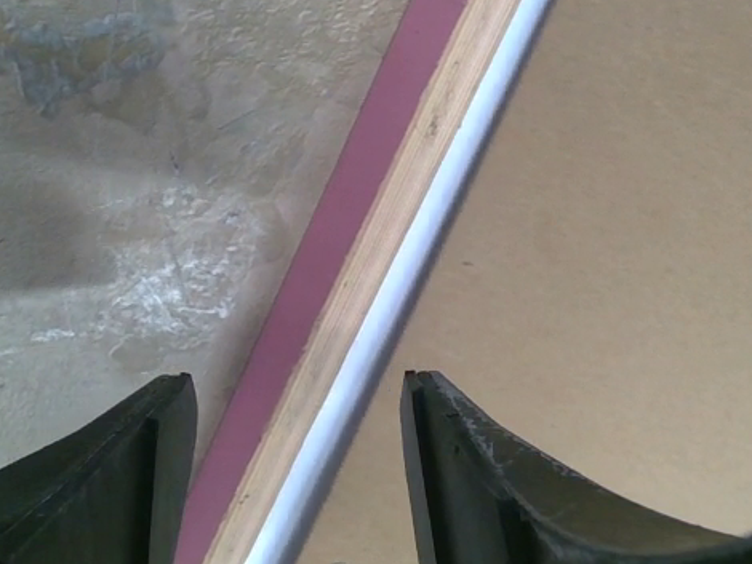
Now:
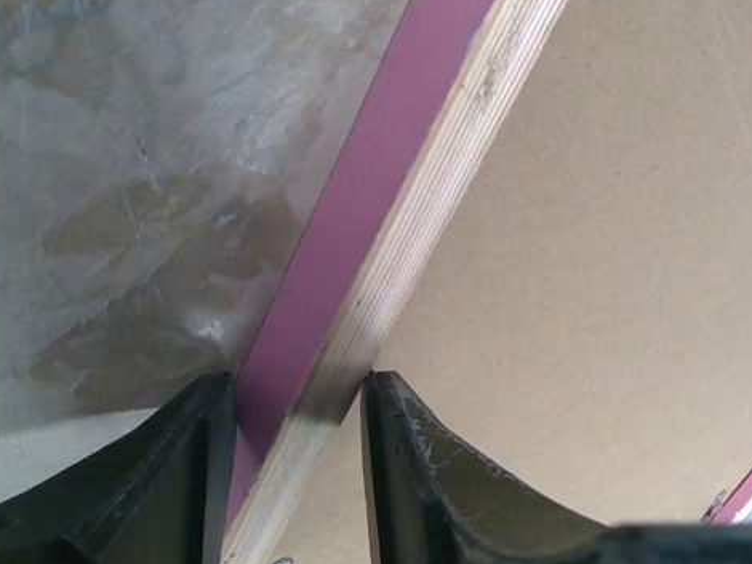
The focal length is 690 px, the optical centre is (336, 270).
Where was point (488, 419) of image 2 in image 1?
hidden
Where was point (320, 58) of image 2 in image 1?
[302, 101]
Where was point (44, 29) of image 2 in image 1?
[115, 78]
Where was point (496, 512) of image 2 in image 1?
on the gripper
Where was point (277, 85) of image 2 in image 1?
[271, 120]
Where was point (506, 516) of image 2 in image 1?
on the gripper
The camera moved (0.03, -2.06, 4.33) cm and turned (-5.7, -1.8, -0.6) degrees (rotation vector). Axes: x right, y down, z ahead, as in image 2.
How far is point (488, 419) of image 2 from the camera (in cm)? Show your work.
Same point in image 1: hidden, so can't triangulate
Depth by eye: about 21.0 cm
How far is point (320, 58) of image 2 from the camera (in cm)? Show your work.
Same point in image 1: (302, 101)
Lens distortion: small
Without the rotation = (302, 101) rotated by (5.7, 1.8, 0.6) degrees = (325, 26)
Shift in y = 26 - 58 = -32 px
Pixels from centre = 26 - 270 = -244 px
Depth = (focal length * move down - pixels from centre * move ahead) / shift = (690 * (-2.06) - (-244) * 4.33) / (-32) = (-1421.4 - (-1056.52)) / (-32) = -364.88 / (-32) = 11.4 cm
